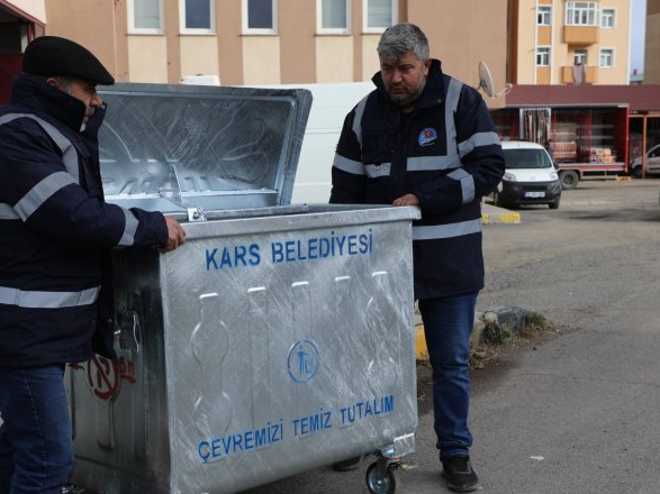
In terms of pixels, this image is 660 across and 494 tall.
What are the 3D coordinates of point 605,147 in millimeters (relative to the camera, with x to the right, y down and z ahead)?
(10713, -3871, 35036)

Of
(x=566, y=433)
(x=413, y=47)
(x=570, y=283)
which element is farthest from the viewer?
(x=570, y=283)

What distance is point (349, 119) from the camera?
14.2ft

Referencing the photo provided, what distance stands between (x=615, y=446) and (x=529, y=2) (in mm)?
54144

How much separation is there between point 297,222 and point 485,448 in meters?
1.99

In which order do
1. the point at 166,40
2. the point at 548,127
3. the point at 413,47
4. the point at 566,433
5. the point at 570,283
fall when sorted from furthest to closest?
the point at 548,127 > the point at 166,40 > the point at 570,283 > the point at 566,433 > the point at 413,47

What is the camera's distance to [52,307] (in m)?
2.89

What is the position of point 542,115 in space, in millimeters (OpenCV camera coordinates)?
(8079, -5024, 34224)

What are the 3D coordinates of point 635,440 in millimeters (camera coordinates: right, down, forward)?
(1608, 1020, 4738)

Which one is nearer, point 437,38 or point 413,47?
point 413,47

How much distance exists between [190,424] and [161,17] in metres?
18.6

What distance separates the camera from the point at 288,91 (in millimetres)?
4295

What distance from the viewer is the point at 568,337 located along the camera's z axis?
23.8ft

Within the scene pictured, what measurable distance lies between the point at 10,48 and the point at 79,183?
50.1 ft

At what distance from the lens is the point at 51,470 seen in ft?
9.72

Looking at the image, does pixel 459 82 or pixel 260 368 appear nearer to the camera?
pixel 260 368

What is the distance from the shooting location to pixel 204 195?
4.27 metres

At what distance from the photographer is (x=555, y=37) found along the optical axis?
5855 centimetres

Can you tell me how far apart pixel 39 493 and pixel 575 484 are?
2.42 m

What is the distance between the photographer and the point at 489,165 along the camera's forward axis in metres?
4.01

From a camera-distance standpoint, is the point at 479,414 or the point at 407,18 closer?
the point at 479,414

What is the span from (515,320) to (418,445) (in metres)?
2.70

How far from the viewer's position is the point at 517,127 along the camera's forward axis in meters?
35.1
